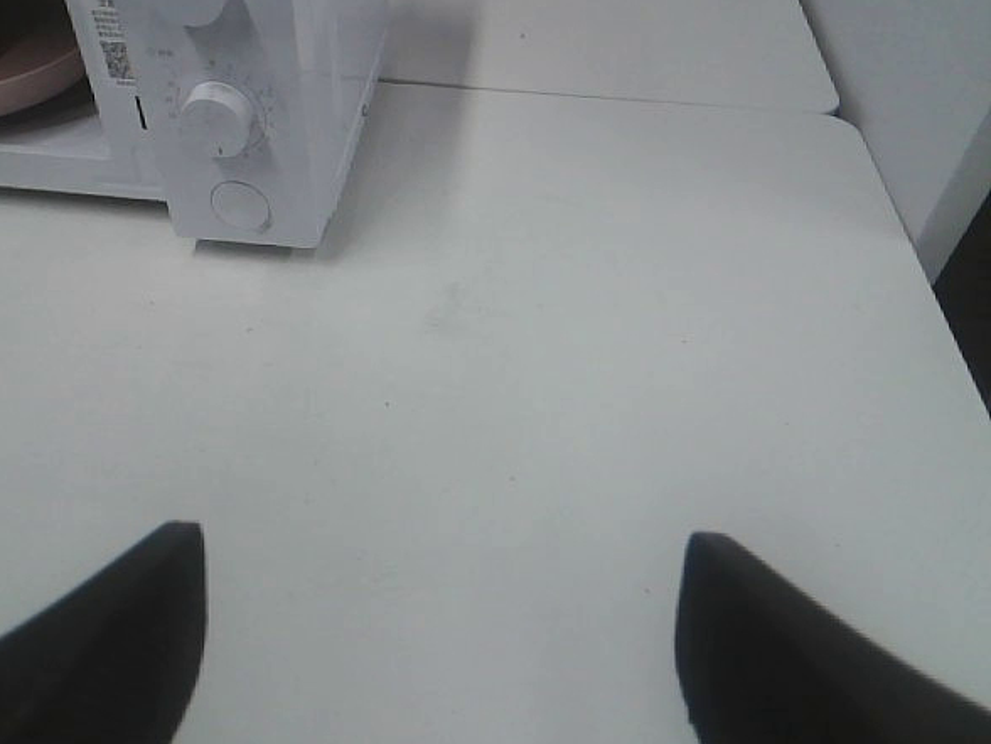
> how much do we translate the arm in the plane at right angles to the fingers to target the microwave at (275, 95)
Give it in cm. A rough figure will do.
9 centimeters left, 5 centimeters up
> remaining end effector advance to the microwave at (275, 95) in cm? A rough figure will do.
~38 centimeters
